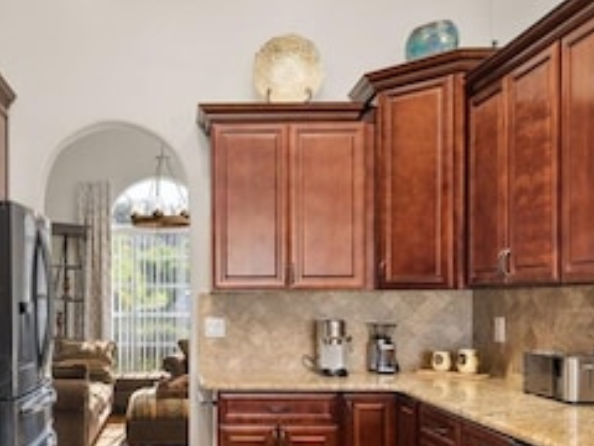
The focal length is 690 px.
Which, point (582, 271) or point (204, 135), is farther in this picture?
point (204, 135)

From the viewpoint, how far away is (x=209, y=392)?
12.6ft

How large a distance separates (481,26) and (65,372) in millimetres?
3966

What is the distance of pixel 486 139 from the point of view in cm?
356

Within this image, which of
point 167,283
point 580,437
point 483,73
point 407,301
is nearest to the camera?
point 580,437

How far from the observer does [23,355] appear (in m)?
3.07

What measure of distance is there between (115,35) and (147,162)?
15.4 feet

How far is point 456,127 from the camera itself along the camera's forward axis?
3.77 meters

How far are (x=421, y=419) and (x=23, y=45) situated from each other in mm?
3087

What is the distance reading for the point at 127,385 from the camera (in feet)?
23.4

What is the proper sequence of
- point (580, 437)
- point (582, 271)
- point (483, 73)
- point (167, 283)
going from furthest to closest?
point (167, 283) → point (483, 73) → point (582, 271) → point (580, 437)

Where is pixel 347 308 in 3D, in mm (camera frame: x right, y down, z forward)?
(268, 521, 4178)

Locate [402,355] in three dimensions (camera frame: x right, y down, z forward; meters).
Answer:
(0.59, 0.80, 4.20)

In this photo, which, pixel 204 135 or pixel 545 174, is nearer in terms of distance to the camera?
pixel 545 174

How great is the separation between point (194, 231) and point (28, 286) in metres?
1.18

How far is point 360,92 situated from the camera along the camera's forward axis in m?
4.12

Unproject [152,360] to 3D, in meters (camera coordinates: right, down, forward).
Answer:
(-1.91, 1.80, 8.66)

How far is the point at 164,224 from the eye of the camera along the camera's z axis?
24.0 ft

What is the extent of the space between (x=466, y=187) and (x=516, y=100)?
1.90 ft

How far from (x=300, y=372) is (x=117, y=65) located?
6.98ft

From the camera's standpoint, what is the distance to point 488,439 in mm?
2670

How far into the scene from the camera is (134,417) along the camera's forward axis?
5437 mm

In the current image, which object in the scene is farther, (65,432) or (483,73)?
(65,432)
